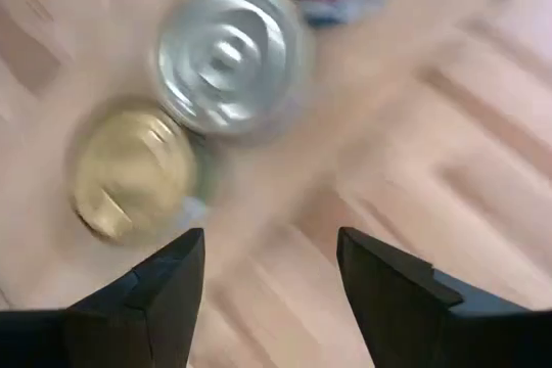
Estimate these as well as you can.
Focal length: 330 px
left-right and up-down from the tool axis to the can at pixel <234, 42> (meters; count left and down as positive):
(0.015, -0.065)
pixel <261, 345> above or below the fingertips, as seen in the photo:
below
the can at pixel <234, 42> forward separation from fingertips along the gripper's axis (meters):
0.093
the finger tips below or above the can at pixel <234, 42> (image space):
below
